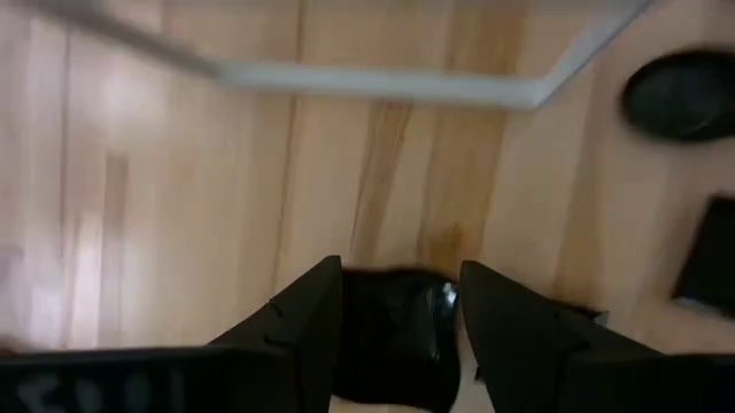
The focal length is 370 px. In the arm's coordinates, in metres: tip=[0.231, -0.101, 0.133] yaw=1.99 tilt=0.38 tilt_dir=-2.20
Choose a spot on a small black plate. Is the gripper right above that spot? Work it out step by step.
Small black plate: at (391, 336)
Going straight down, the gripper lands at: (427, 234)
Error right in the picture: about -0.023 m
Error up in the picture: about -0.065 m
Picture right, in the arm's axes = (cos(yaw), sin(yaw)) = (cos(1.99), sin(1.99)) = (-0.407, 0.913)
Picture up, in the arm's axes = (-sin(yaw), cos(yaw)) = (-0.913, -0.407)
Move = error right * picture right + error up * picture up = -0.023 * (-0.407, 0.913) + (-0.065) * (-0.913, -0.407) = (0.069, 0.005) m
Goal = tip + move = (0.231, -0.101) + (0.069, 0.005) = (0.300, -0.096) m
Distance to move = sqrt(0.069^2 + 0.005^2) = 0.069 m
Lined up (within 0.02 m)? 0.069 >= 0.02, so no
